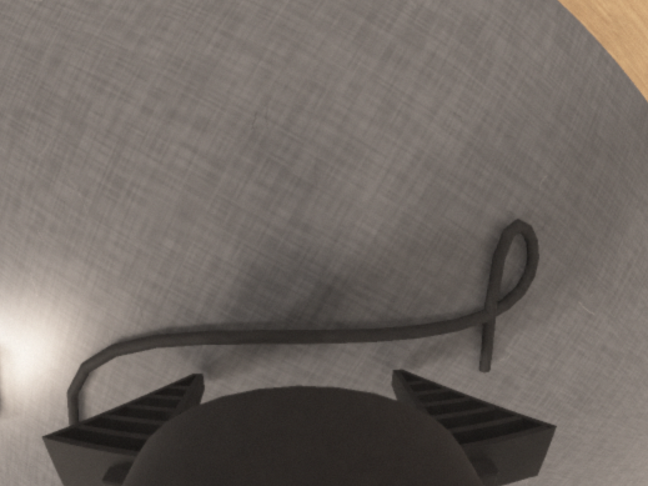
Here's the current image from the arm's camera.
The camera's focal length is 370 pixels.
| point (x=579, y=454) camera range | 0.158m |
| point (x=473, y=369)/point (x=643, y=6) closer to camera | point (x=473, y=369) |
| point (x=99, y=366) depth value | 0.113m |
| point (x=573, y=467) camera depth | 0.161m |
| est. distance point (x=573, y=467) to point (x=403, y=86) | 0.230m |
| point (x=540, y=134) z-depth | 0.115m |
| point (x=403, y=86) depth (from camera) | 0.107m |
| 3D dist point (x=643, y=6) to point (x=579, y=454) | 1.482m |
